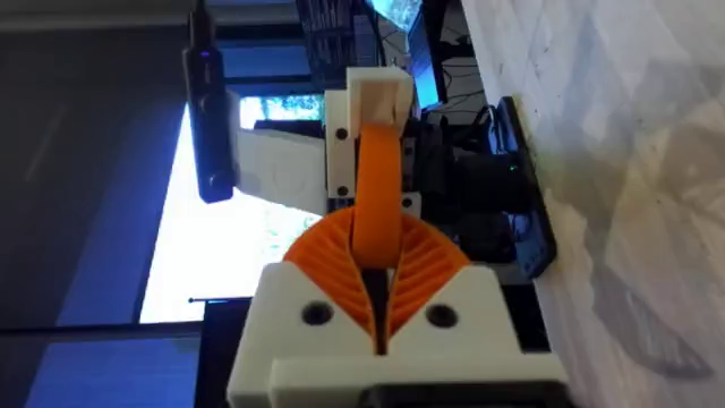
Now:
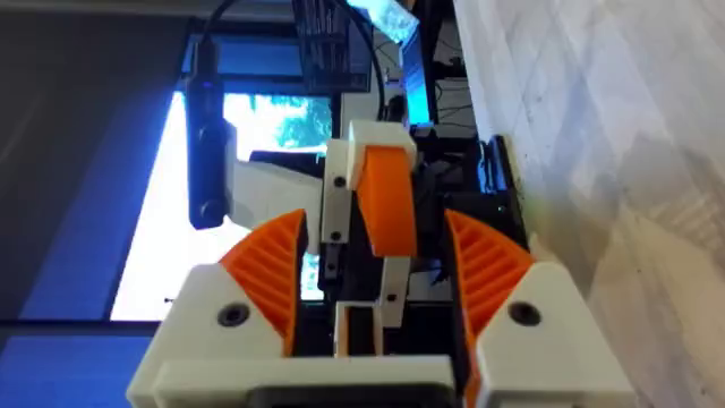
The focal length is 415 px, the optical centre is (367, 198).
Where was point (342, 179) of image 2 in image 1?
[344, 130]
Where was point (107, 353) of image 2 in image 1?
[138, 356]
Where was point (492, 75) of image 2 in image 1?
[497, 38]
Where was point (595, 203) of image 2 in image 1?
[609, 143]
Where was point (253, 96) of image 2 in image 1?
[263, 101]
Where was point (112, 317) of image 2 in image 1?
[141, 320]
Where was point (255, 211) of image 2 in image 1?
[263, 178]
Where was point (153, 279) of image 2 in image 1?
[178, 283]
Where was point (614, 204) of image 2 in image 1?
[629, 139]
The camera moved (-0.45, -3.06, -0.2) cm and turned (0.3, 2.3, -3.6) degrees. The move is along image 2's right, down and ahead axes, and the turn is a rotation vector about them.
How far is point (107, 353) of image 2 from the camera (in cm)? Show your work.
Same point in image 1: (138, 356)
Lens distortion: small
Without the rotation = (138, 356) rotated by (-0.3, -2.3, 3.6) degrees = (105, 347)
Parallax in y = 347 - 353 = -6 px, too small to triangulate
Depth by eye ~ 206.3 cm
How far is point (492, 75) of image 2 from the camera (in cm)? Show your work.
Same point in image 1: (497, 38)
Lens distortion: small
Without the rotation = (497, 38) rotated by (-0.3, -2.3, 3.6) degrees = (488, 50)
Parallax in y = 50 - 75 = -25 px
Pixels from centre = 50 - 198 = -148 px
Depth = (focal length * move down - pixels from centre * move ahead) / parallax = (415 * (-3.06) - (-148) * (-0.2)) / (-25) = (-1269.9 - 29.6) / (-25) = -1299.5 / (-25) = 52.0 cm
